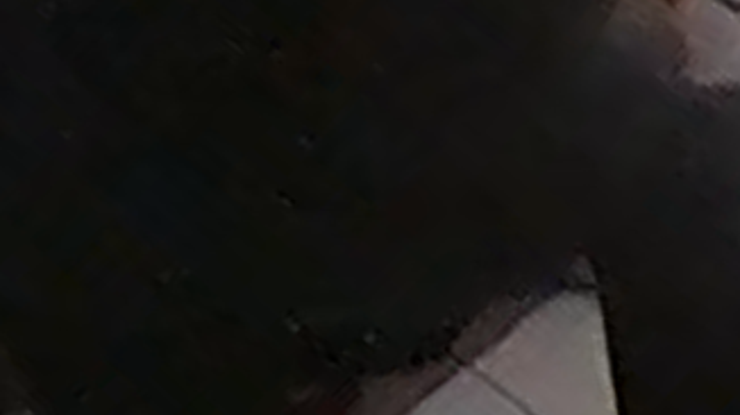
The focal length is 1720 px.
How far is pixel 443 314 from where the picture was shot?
61.18 inches

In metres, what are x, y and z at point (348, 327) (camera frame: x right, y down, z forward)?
(-0.019, 0.105, 1.520)

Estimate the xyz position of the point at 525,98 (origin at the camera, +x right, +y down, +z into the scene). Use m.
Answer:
(0.130, -0.092, 1.472)

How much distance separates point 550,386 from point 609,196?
279 millimetres

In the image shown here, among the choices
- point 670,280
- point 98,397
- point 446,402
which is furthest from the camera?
point 446,402

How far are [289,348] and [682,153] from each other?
0.39m

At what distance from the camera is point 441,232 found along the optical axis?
150.9 cm

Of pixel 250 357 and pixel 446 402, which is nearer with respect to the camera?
pixel 250 357

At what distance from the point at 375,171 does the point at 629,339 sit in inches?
13.05

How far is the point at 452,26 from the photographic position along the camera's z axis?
1427 mm

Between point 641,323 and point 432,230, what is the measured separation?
0.787 ft

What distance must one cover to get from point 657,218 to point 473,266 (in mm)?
177

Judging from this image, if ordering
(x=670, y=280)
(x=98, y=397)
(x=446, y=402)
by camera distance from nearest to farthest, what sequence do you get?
(x=98, y=397)
(x=670, y=280)
(x=446, y=402)

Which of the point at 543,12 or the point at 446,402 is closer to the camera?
the point at 543,12

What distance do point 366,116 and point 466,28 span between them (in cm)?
11.3

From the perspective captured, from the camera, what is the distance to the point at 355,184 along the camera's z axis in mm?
1457

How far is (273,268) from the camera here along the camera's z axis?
4.808 ft

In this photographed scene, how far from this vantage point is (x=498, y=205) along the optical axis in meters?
1.52

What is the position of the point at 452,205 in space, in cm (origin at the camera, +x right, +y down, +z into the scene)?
(7.1, -0.2, 149.9)

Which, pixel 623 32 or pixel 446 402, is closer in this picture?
pixel 623 32

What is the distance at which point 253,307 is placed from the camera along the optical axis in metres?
1.47

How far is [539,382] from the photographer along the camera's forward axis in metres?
1.81

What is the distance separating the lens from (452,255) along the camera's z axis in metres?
1.53
